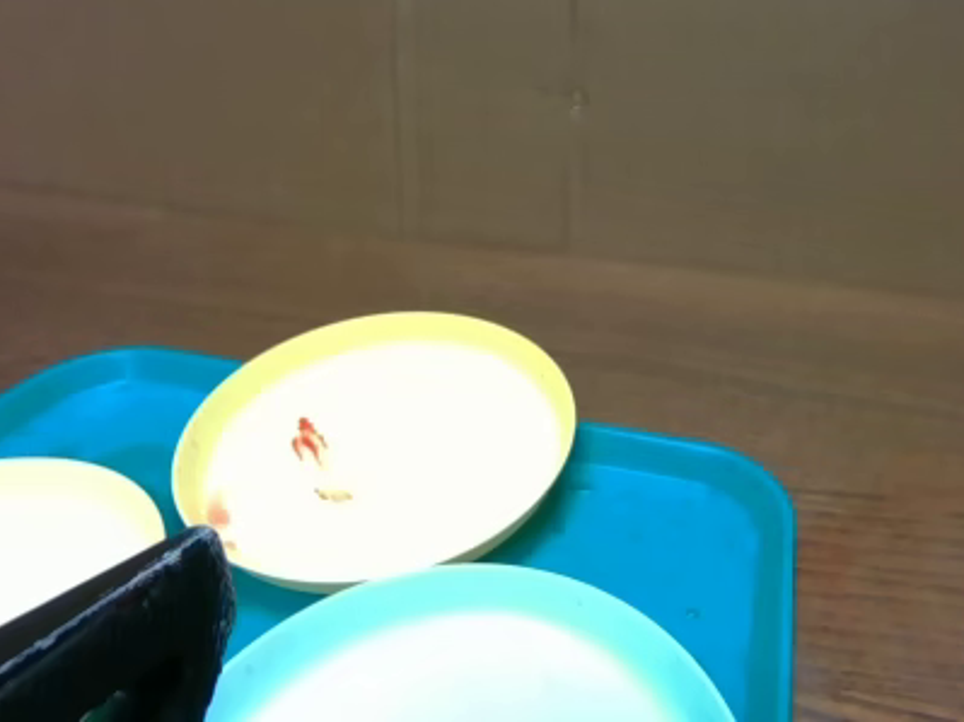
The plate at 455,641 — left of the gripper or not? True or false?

True

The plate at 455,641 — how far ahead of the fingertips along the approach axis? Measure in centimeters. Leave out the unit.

13.6

